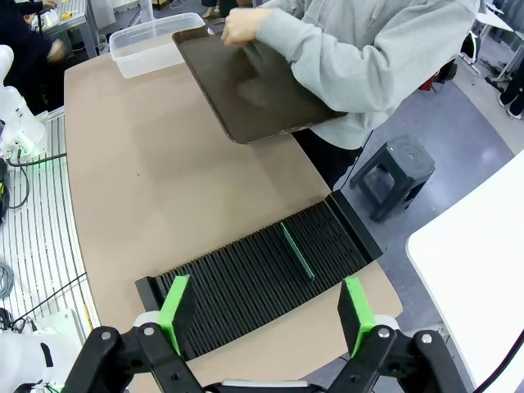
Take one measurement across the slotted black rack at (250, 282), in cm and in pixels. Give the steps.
True size ≈ 17.7 cm
Edges: (244, 238), (279, 316)
Size in the image = √((279 - 244)² + (316 - 238)²) = 85 px
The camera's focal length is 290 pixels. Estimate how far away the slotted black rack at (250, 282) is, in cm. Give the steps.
Depth = focal length · true size / size in the image = 290 · 17.7 / 85 = 60.4 cm
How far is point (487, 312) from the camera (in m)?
0.577
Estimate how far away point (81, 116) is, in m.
0.753
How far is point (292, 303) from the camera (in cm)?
55.8
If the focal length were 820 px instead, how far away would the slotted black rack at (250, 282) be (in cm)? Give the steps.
Depth = focal length · true size / size in the image = 820 · 17.7 / 85 = 170.8 cm
